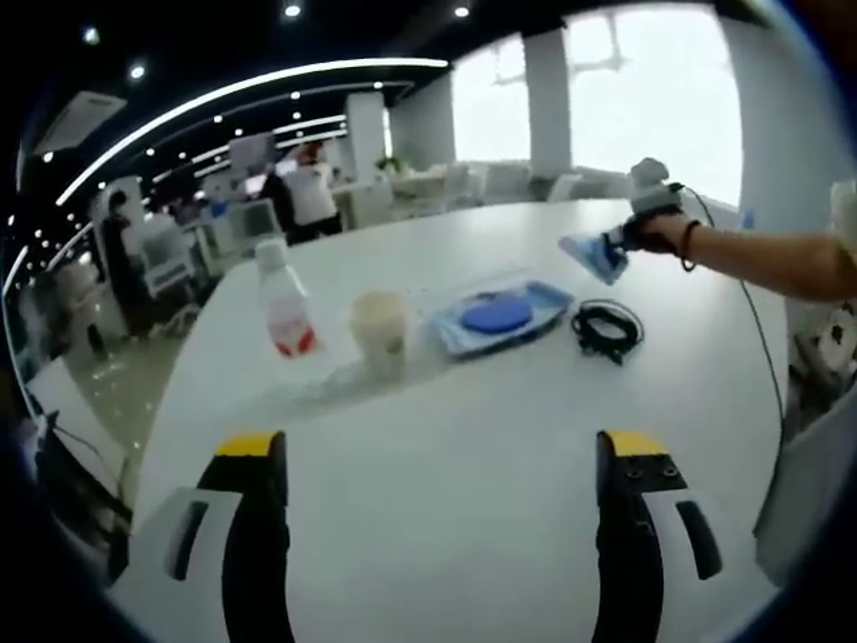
Prompt: Suppose a depth-based mist overlay is applied to the picture. Which of the bottle at (289, 327) or the blue disc would be hidden less by the mist?
Response: The bottle.

Prompt: In a mirrored copy of this image, which would be further right, the bottle at (289, 327) or the blue disc?
Response: The bottle.

Prompt: Sweeping the bottle at (289, 327) farther from the blue disc: fingers go on which side of the bottle at (289, 327), right or left, in the camera view?
Response: Right.

